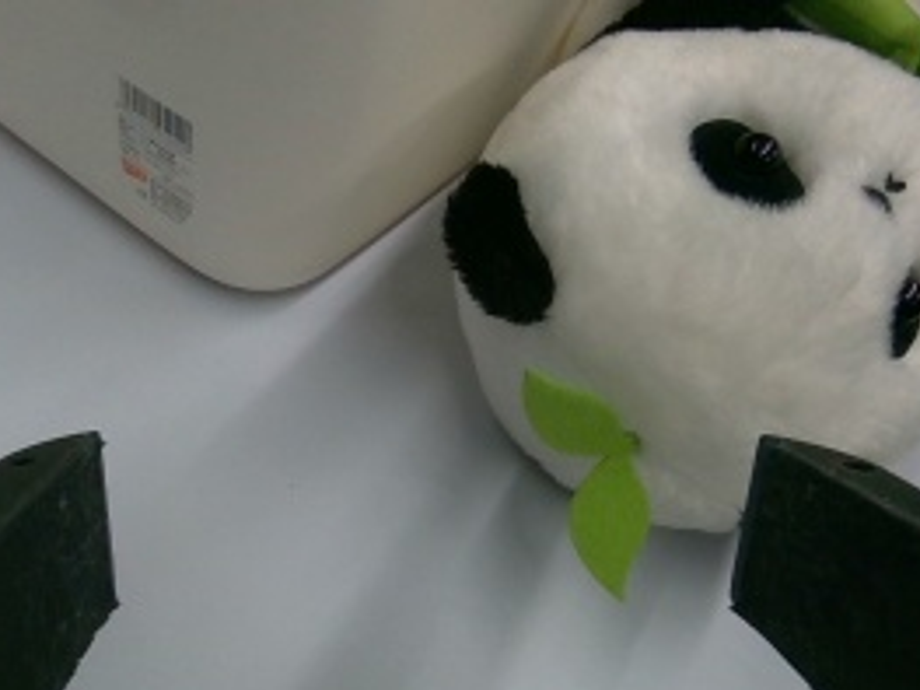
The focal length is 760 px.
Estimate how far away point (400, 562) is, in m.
0.203
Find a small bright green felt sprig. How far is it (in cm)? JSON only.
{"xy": [575, 422], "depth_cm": 17.3}
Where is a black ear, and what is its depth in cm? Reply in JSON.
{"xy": [498, 257], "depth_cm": 17.2}
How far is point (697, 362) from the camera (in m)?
0.160
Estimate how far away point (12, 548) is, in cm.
7.6
